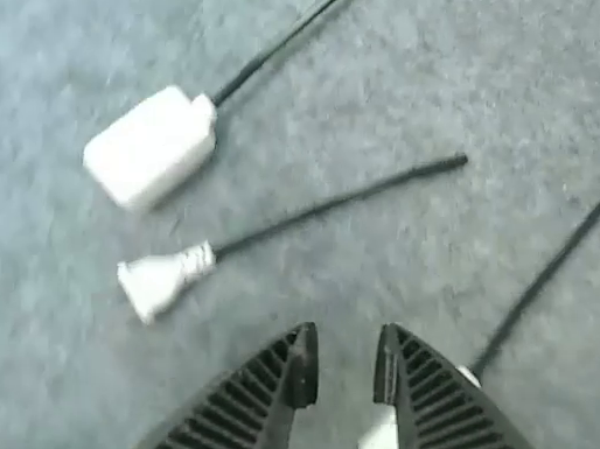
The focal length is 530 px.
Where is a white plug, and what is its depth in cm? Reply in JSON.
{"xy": [154, 280], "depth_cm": 23.5}
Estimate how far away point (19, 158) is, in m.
0.246
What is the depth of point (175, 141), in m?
0.233
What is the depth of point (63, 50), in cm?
25.9
